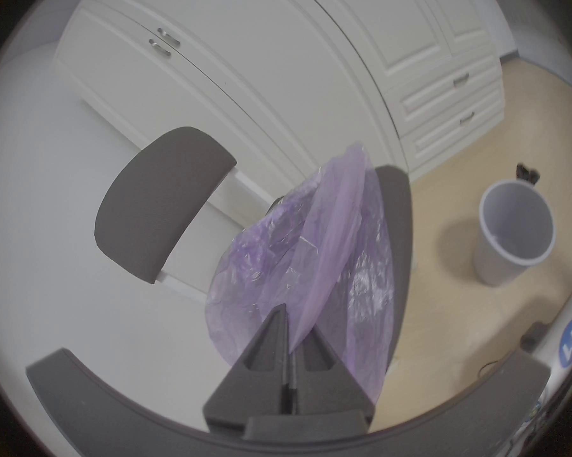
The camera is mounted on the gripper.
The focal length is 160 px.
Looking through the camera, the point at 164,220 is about 12.1 in away.
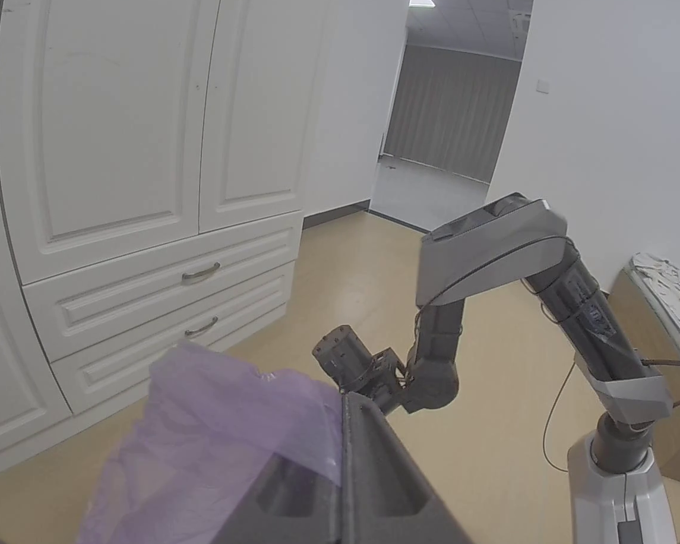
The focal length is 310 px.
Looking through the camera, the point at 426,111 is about 222.0 in away.
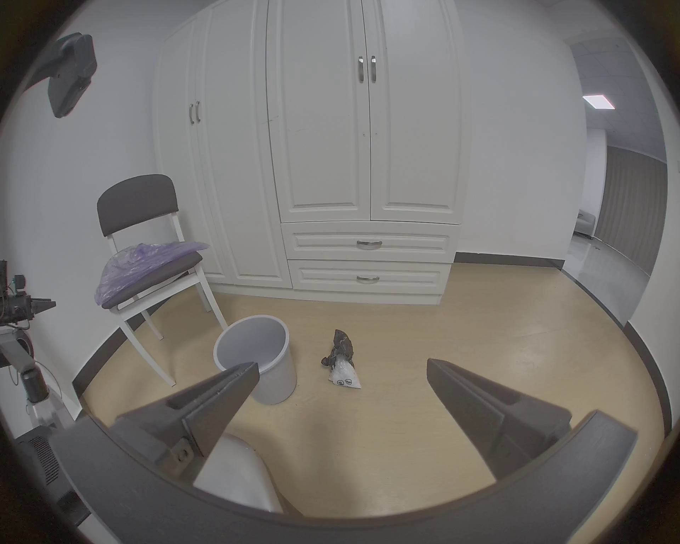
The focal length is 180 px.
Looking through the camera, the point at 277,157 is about 25.6 in away.
